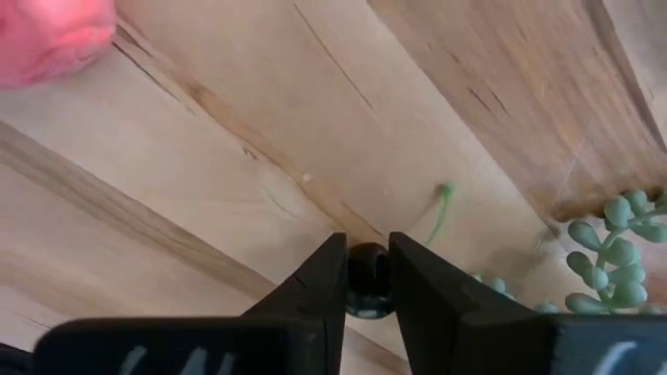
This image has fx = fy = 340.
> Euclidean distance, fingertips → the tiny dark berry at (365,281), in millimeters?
My estimate: 12 mm.
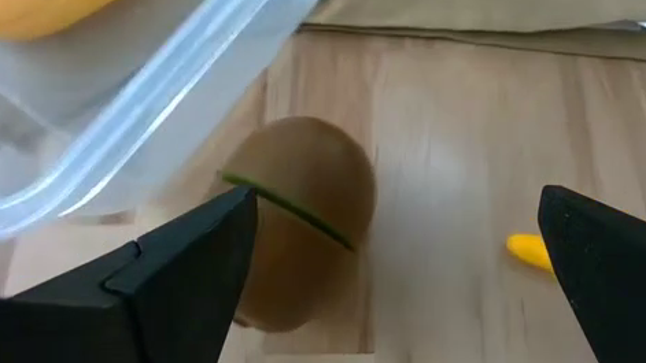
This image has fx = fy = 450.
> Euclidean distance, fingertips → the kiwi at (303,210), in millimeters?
My estimate: 30 mm.
